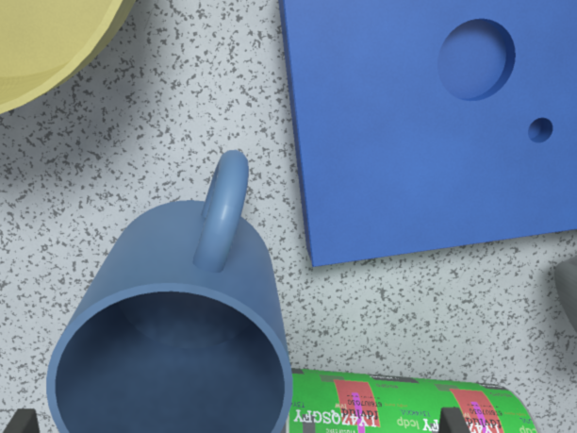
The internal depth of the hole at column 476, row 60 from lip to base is 0.7cm.
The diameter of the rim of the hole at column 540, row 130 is 1.0cm.
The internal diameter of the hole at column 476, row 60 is 2.9cm.
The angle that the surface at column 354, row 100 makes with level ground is 0 degrees.
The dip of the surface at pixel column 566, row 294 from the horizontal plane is 90 degrees.
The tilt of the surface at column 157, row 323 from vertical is 90 degrees.
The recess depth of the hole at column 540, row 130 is 0.8cm.
